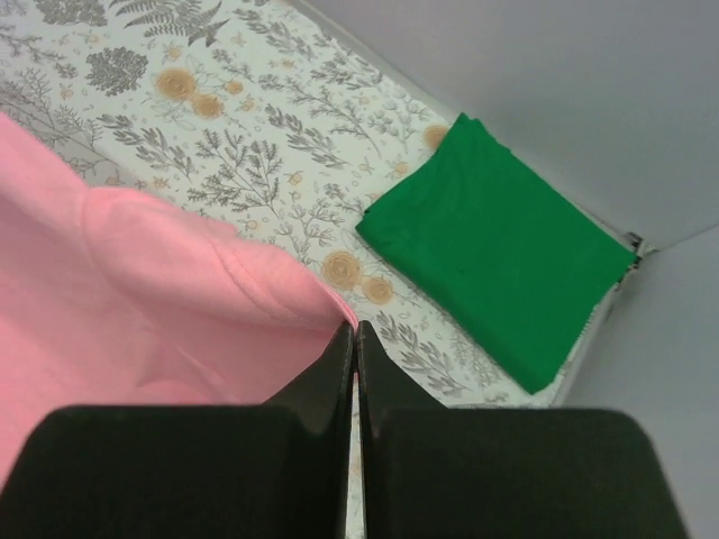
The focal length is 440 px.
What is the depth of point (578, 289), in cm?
45.7
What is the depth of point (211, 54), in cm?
47.9
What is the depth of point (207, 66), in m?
0.473
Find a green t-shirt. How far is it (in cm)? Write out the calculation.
Position in the image: (473, 227)
Edges: (417, 172), (583, 325)
Size in the image = sqrt((583 - 417)^2 + (325 - 172)^2) = 226 px
Real size: about 23.0 cm
Distance from the camera = focal length * real size / size in the image = 440 * 23.0 / 226 = 44.8 cm
